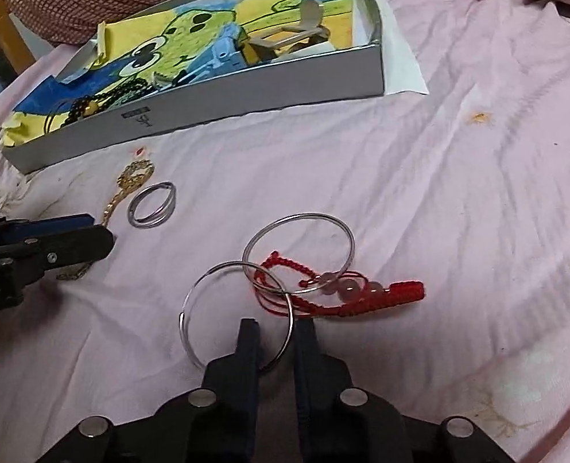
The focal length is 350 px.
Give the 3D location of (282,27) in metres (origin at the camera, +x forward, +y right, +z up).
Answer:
(0.220, 0.000, 0.144)

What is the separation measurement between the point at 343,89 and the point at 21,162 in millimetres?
297

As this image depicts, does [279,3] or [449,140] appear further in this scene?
[279,3]

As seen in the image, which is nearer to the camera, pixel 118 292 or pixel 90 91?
pixel 118 292

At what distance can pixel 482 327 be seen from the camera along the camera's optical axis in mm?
100

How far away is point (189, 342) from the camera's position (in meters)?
0.13

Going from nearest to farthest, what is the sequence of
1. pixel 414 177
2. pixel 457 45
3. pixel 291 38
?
pixel 414 177
pixel 291 38
pixel 457 45

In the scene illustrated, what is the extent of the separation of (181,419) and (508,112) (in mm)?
198

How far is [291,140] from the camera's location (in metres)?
0.18

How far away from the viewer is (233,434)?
6.8cm

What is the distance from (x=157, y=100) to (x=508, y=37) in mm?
264

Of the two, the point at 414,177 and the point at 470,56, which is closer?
the point at 414,177

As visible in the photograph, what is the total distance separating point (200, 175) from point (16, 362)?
14.6cm

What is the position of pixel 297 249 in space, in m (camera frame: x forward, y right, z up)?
(0.141, 0.005, -0.007)

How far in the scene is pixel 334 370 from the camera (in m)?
0.09

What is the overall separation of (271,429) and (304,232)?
3.10 inches

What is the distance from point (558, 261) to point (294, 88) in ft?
0.55

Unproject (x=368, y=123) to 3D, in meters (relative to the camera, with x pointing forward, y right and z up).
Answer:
(0.180, 0.045, 0.058)

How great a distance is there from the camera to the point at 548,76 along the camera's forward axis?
0.538ft

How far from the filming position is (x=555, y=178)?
12.2 centimetres

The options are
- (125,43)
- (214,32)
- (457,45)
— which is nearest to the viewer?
(457,45)

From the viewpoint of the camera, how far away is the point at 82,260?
0.16 meters

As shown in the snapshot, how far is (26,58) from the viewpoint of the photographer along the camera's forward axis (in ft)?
1.66
